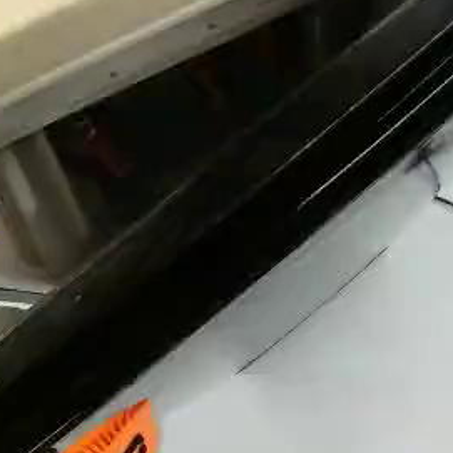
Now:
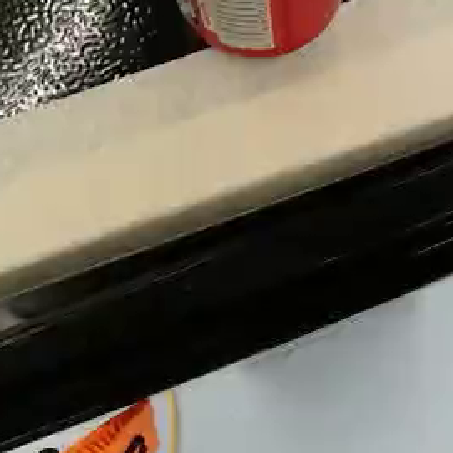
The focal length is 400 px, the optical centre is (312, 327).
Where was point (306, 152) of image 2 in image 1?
out of view
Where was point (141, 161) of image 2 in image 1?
out of view
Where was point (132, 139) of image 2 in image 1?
out of view
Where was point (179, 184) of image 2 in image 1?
out of view
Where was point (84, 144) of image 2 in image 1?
out of view
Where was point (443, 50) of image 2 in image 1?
out of view
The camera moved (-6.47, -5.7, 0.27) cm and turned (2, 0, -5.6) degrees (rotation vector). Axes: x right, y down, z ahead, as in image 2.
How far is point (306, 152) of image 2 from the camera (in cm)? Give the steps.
Match in image 1: out of view, so can't triangulate
Depth ≈ 13.6 cm
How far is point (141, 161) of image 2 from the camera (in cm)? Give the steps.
Match in image 1: out of view, so can't triangulate
Depth ≈ 13.5 cm
